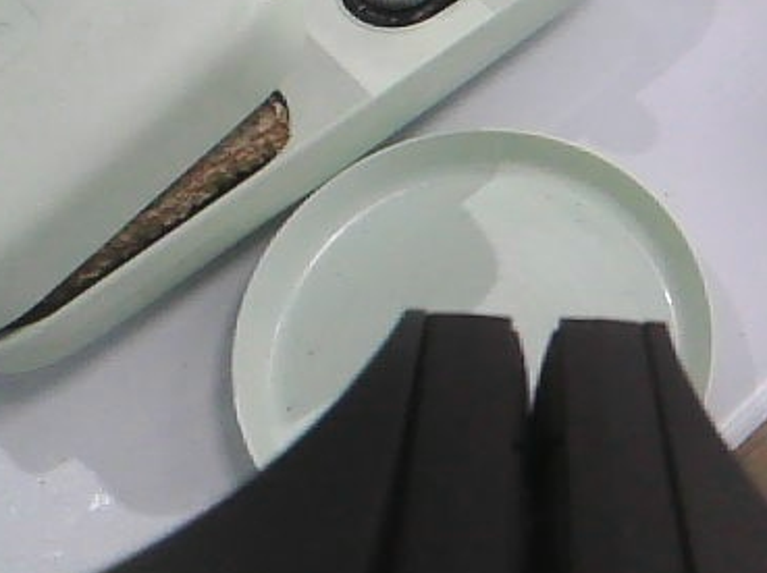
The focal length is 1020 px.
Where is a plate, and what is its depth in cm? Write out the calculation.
Location: (520, 227)
Opposite edges: (240, 316), (689, 246)
Size in the image = sqrt((689 - 240)**2 + (316 - 246)**2) = 454 px
Actual size ~ 18.0 cm
Distance = focal length * actual size / size in the image = 1020 * 18.0 / 454 = 40.4 cm
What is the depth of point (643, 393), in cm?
9.9
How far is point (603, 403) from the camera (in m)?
0.097
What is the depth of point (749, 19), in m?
0.499
